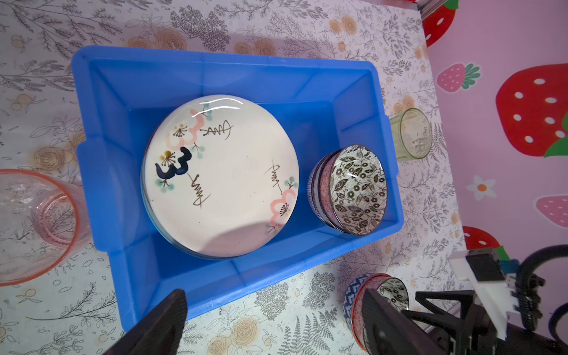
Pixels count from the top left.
- the cream plate @ 219,166 vs the blue plastic bin @ 320,96 closer to fingers: the cream plate
